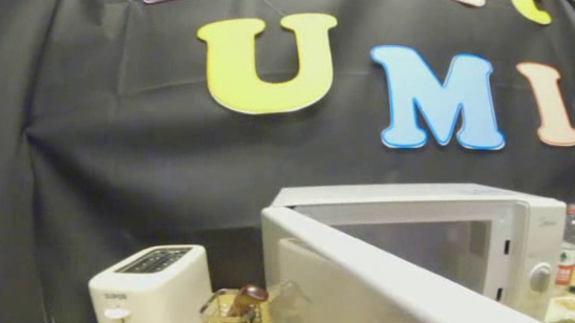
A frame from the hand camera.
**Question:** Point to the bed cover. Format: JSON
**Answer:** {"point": null}

**Question:** At which pixel can you see the white two-slot toaster, and how far away, in centimetres? Format: JSON
**Answer:** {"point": [148, 305], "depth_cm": 38}

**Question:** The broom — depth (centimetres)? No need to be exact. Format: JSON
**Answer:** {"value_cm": null}

**Question:** Distance of the spot at pixel (122, 285) from the lens (centimetres)? No need to be exact. Format: JSON
**Answer:** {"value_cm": 39}

**Question:** So how far away from us is the spot at pixel (385, 302) in this picture (centimetres)? No need to be exact. Format: JSON
**Answer:** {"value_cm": 14}

